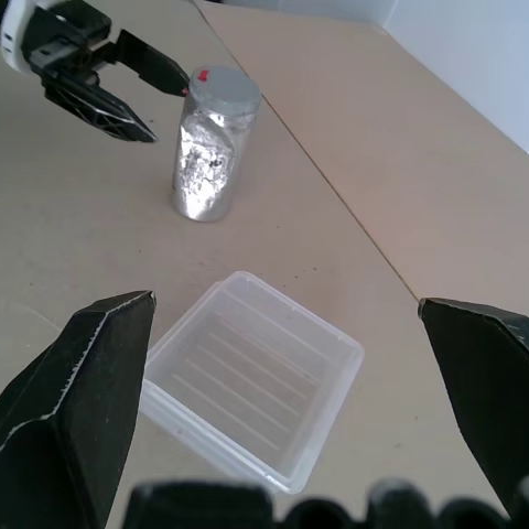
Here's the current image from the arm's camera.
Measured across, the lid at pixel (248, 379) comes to 113mm.
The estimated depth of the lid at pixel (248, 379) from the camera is 275mm.
